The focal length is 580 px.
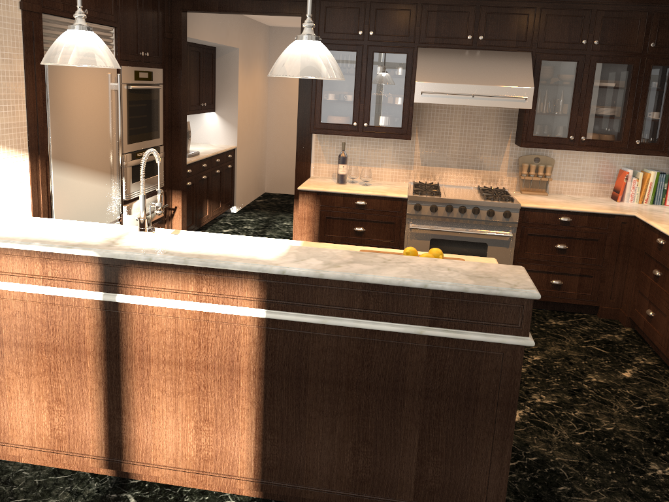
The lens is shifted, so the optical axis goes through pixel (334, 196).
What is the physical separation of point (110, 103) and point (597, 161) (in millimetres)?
4161

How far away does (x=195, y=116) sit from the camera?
25.1 ft

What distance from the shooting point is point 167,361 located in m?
2.38

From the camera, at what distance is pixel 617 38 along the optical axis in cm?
468

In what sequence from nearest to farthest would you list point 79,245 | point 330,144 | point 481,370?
point 481,370 < point 79,245 < point 330,144

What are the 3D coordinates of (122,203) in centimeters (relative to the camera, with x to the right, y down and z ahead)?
(-172, 6, 469)

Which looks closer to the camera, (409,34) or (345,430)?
(345,430)

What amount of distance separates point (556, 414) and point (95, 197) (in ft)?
11.4

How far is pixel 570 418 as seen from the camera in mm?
3273

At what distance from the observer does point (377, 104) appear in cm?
504

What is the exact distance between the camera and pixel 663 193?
495cm

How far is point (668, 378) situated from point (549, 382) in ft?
2.81

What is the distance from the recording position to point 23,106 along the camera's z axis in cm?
349

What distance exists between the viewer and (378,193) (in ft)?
15.9

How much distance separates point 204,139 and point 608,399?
5.75 meters

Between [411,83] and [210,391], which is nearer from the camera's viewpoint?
[210,391]

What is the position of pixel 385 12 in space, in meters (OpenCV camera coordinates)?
(0.43, -1.56, 4.89)

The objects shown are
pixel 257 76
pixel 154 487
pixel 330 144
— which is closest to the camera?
pixel 154 487

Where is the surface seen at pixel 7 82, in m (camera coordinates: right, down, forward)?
(-1.89, -0.66, 3.34)

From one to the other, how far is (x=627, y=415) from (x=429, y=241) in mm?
1979

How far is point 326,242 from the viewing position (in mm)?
5011

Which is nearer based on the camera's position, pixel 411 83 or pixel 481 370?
pixel 481 370

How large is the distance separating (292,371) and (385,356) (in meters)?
0.38
